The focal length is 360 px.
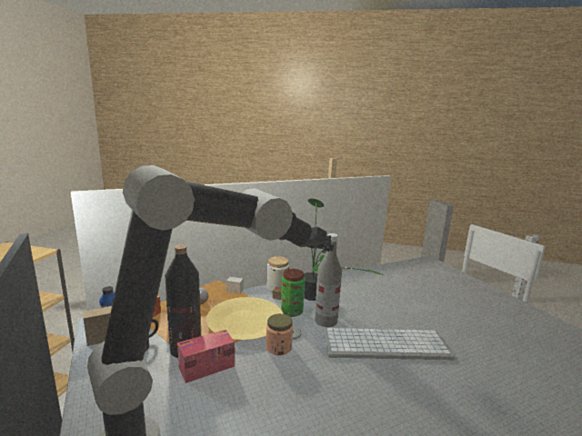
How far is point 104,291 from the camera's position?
1.09 m

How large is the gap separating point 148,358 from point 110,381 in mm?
404

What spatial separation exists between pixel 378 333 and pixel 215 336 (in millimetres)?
492

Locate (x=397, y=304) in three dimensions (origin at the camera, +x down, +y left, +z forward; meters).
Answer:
(0.316, -0.388, 1.312)

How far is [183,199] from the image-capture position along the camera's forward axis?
595mm

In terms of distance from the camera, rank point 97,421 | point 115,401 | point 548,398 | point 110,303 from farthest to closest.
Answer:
point 110,303
point 548,398
point 97,421
point 115,401

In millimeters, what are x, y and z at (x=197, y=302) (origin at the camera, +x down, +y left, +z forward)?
(229, 251, 973)

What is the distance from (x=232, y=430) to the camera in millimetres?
776

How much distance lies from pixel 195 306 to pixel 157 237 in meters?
0.42

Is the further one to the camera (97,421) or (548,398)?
(548,398)

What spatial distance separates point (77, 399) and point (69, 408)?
0.088ft

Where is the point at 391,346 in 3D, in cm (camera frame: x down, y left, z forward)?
(37.4, -29.2, 104.8)

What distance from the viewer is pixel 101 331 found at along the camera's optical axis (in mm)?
1028

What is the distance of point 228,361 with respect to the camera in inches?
37.42

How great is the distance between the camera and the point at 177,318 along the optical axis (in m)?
0.95

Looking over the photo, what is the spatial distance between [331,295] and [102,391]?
68.6 cm

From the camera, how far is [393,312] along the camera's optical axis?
1263 mm

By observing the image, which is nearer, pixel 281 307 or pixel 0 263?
pixel 0 263

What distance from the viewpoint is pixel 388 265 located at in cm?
164.4

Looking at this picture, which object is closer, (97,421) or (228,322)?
(97,421)

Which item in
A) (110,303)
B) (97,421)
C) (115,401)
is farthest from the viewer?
(110,303)

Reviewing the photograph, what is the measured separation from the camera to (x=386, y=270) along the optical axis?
5.233 ft

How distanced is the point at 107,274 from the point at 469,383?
1361 millimetres
